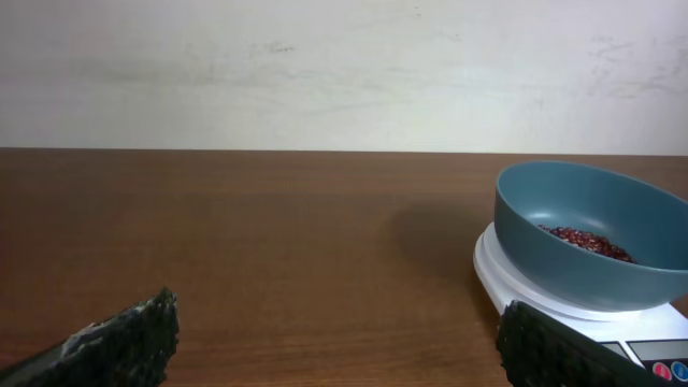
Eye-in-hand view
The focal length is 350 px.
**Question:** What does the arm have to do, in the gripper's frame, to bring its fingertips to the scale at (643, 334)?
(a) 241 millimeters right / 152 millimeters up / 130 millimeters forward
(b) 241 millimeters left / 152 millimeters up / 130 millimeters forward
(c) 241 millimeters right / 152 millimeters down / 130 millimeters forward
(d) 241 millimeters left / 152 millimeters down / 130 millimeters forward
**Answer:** c

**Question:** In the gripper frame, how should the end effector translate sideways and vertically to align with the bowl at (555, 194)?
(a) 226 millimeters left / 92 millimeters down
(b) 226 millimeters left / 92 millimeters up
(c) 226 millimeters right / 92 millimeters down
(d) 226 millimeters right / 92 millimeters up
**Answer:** c

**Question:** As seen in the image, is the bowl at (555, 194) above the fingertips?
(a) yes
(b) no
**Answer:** a

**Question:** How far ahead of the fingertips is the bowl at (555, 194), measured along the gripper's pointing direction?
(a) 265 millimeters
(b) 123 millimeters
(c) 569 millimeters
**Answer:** a

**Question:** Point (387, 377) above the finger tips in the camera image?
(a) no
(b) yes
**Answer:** a

